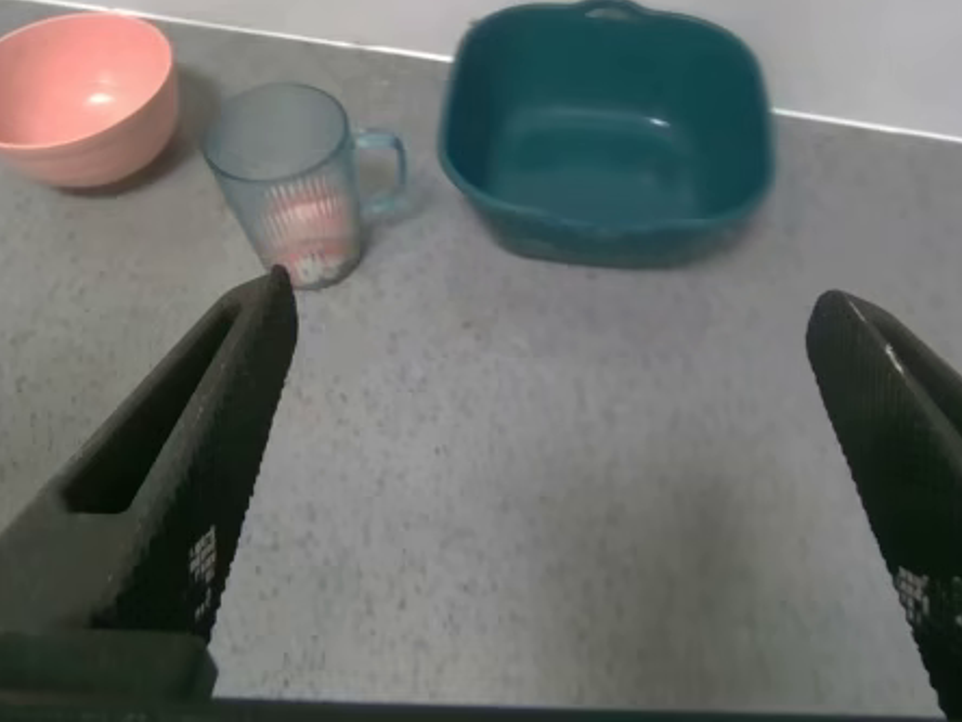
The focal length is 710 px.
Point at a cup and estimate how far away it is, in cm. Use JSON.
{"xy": [278, 146], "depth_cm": 43.0}
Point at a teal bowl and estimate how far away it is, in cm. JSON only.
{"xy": [607, 139], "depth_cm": 54.9}
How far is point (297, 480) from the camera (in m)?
0.40
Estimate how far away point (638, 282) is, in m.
0.48
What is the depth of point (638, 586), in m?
0.37
